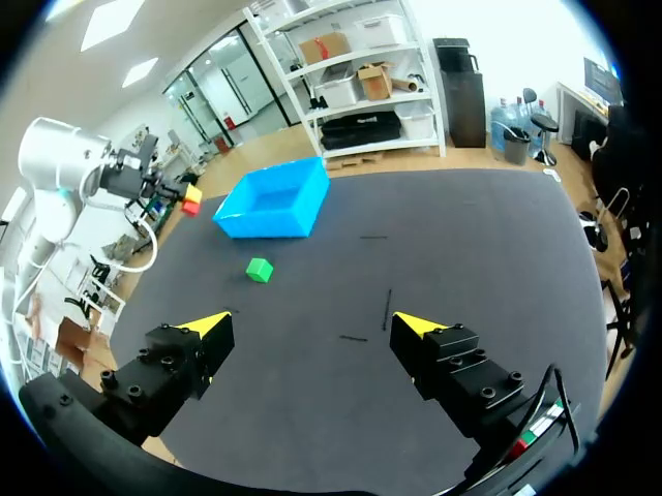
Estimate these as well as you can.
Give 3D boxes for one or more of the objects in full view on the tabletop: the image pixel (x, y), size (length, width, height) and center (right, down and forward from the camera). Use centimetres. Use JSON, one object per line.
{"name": "green cube", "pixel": [260, 270], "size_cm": [3.6, 3.6, 2.7], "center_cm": [-12.0, 4.2, 36.5]}

